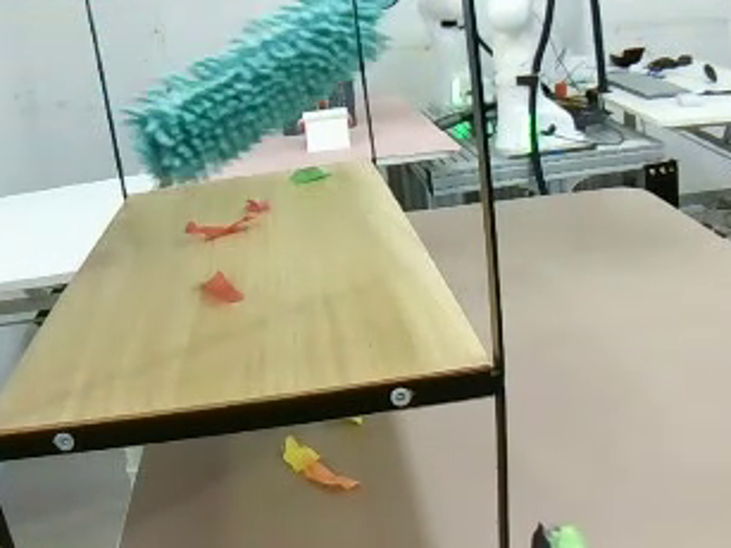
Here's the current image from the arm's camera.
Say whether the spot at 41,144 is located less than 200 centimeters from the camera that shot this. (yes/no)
No

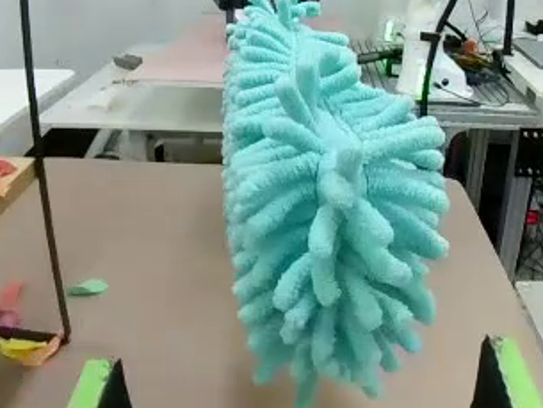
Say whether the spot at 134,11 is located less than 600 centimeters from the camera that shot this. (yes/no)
Yes

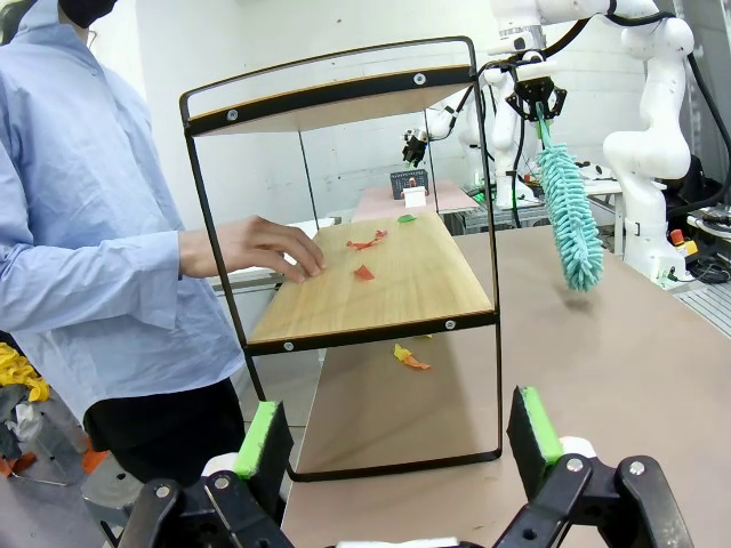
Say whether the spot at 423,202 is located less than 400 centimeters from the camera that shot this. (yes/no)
Yes

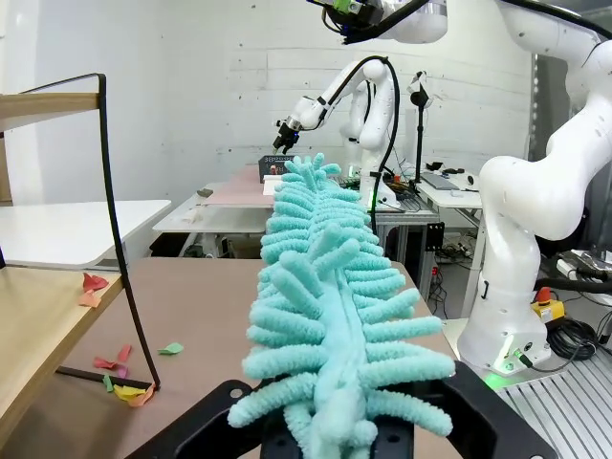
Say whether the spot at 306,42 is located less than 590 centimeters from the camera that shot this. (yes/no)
Yes

